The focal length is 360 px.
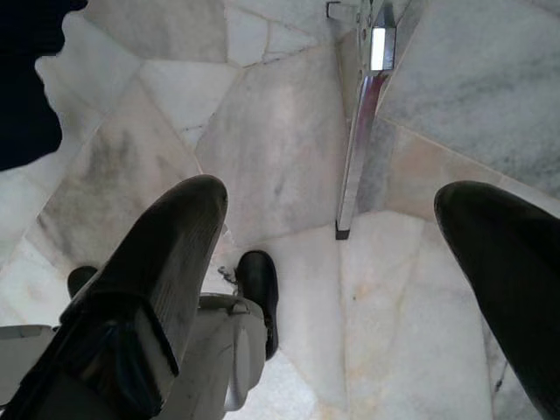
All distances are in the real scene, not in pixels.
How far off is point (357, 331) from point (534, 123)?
47.7 centimetres

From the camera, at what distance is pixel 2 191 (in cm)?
66.5

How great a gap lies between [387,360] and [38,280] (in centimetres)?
65.7

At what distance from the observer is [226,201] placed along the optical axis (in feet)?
0.341

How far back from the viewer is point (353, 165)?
0.445 m

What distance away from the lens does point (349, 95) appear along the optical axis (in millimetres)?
629

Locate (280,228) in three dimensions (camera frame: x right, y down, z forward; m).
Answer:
(0.000, 0.044, 0.639)

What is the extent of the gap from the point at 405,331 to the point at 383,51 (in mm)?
504

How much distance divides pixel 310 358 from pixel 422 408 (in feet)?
0.714

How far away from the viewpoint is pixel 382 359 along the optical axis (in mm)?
630

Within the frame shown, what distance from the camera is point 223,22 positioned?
64.0cm

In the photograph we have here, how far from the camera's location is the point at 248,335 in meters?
0.324

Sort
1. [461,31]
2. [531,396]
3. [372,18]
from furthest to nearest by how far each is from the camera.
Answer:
[461,31] → [372,18] → [531,396]

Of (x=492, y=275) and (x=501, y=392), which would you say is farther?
(x=501, y=392)

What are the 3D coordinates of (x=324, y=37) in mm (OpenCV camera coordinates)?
(77, -297, 631)

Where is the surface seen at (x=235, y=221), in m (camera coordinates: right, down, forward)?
(-0.081, 0.031, 0.644)

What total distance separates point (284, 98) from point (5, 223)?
1.877 ft

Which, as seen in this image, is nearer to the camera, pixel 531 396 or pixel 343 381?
pixel 531 396

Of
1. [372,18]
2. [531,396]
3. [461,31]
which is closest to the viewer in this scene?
[531,396]

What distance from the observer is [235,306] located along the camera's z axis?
341mm

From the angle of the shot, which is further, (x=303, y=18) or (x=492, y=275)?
(x=303, y=18)

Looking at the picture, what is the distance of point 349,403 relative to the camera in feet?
2.077

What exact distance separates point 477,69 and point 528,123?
130mm
